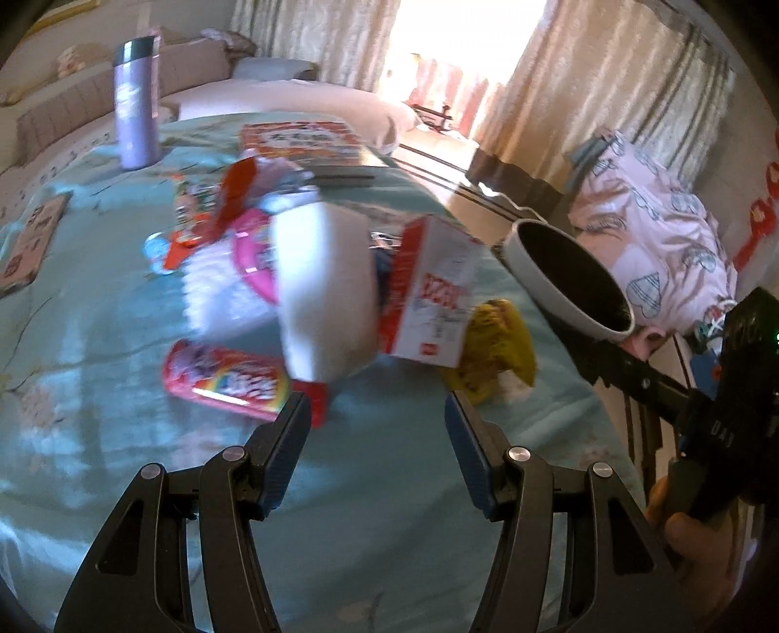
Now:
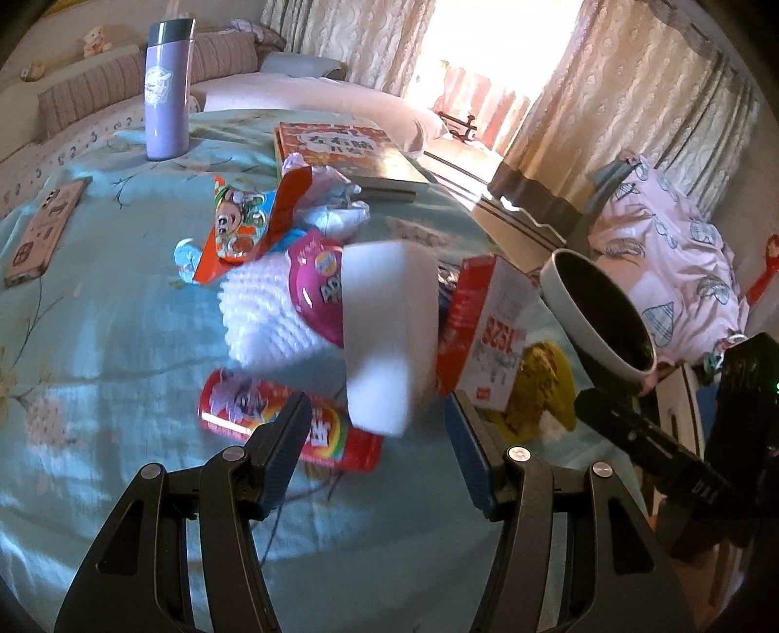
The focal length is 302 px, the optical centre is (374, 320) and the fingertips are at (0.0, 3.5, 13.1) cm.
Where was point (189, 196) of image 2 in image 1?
[161, 200]
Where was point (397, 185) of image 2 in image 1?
[353, 171]
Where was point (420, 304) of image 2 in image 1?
[346, 263]
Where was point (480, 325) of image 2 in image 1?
[417, 281]
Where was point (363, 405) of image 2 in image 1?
[300, 358]
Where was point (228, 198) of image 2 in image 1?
[186, 192]
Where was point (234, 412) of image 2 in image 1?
[193, 375]
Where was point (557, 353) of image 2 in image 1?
[510, 309]
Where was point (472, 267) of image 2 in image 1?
[411, 229]
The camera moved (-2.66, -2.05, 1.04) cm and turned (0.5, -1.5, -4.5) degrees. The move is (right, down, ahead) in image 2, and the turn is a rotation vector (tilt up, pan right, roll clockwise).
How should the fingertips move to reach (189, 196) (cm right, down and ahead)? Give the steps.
Match in image 1: (161, 200)
Lens distortion: too large to triangulate
Depth by eye ≈ 23.4 cm
Right of the camera ≈ -18.0 cm
Down from the camera ≈ -12.0 cm
From the fingertips = (right, down, depth) − fingertips = (-18.0, -12.0, 23.4) − (0.0, 3.5, 13.1) = (-18.0, -15.5, 10.3) cm
Would closing now pinch that exact spot? no
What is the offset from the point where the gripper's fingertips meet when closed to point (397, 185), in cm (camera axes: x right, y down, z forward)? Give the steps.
Match in image 1: (353, 171)
Lens distortion: too large to triangulate
Depth by eye ≈ 30.5 cm
Right of the camera ≈ 2.5 cm
Down from the camera ≈ -14.7 cm
From the fingertips = (right, down, depth) − fingertips = (2.5, -14.7, 30.5) − (0.0, 3.5, 13.1) = (2.5, -18.2, 17.4) cm
Would closing now pinch that exact spot? no
